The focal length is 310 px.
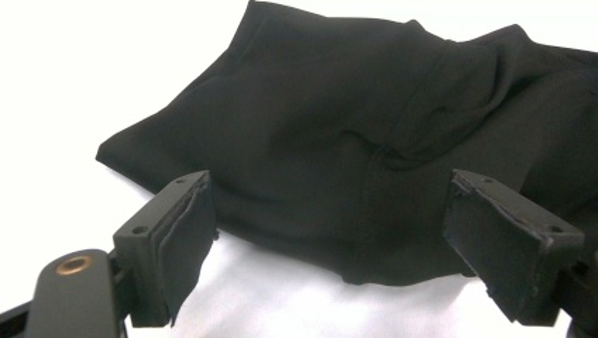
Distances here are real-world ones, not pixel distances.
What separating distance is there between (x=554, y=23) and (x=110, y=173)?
0.376 meters

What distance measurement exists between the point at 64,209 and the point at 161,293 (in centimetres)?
10.1

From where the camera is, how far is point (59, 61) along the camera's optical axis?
0.179 m

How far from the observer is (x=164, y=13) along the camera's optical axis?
21.6cm

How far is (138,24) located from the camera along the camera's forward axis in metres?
0.206

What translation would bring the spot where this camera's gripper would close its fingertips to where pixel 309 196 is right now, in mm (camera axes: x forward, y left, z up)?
(26, 5, -5)

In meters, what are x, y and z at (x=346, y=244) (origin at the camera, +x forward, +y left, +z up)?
(0.124, -0.019, -0.031)

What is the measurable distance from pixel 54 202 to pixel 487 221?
16.7 cm

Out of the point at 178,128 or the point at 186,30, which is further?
the point at 186,30

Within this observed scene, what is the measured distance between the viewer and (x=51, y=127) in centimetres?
15.5

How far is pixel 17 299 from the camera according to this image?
0.110m

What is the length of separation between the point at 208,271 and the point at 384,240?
0.246ft

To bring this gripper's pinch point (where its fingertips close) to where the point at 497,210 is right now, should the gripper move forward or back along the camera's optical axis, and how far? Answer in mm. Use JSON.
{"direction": "back", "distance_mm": 40}

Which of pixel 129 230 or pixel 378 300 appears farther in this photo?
pixel 378 300

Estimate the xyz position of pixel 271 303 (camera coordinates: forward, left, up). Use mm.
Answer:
(125, 11, -55)

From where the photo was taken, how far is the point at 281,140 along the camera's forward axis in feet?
0.526

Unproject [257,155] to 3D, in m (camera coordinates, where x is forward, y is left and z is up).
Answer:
(0.149, 0.020, 0.007)

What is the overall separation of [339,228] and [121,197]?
0.094 meters

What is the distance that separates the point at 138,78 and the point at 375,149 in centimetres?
14.5

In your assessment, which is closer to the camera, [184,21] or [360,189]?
[360,189]

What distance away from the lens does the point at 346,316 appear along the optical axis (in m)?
0.127

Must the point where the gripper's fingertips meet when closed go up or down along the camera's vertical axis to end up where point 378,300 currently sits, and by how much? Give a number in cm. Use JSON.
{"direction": "down", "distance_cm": 4.3}

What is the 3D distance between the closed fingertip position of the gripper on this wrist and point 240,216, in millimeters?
39

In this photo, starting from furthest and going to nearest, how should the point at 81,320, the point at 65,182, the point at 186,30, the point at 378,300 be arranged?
1. the point at 186,30
2. the point at 65,182
3. the point at 378,300
4. the point at 81,320

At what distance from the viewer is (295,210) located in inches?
5.24

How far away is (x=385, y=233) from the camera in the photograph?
0.430ft

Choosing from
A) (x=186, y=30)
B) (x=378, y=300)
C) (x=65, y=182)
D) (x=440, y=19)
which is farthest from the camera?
(x=440, y=19)
